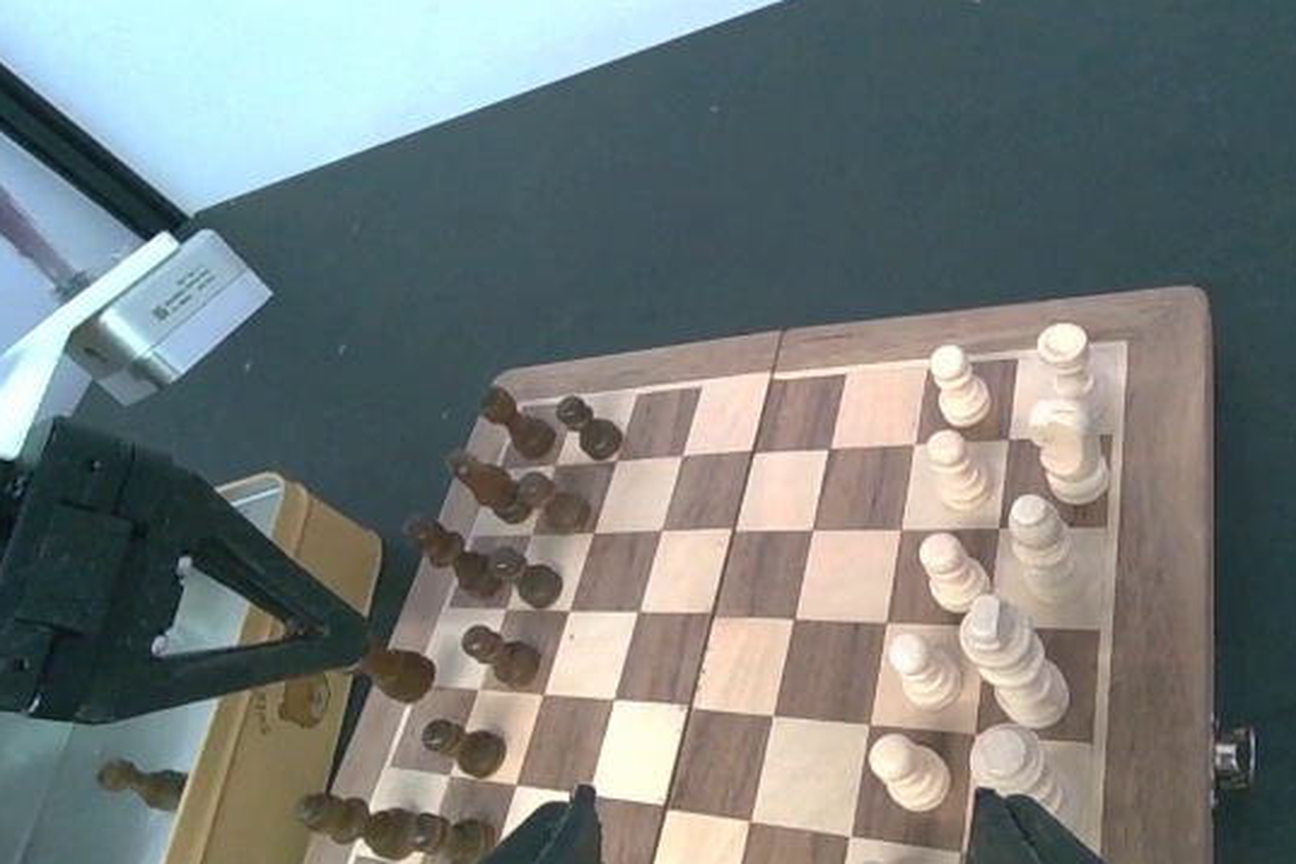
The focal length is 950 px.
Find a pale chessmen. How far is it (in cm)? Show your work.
Pixel: (1000, 640)
Edge pixels: (988, 680), (1040, 645)
Span in pixels = √((1040 - 988)² + (680 - 645)²) = 63 px
Physical span ≈ 1.4 cm
Distance from the camera = focal length × physical span / span in pixels = 950 × 1.4 / 63 = 21.1 cm
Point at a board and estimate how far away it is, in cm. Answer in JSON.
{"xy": [744, 578], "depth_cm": 30.4}
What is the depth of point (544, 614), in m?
0.335
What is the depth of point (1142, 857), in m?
0.217
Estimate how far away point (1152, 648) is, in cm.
23.9
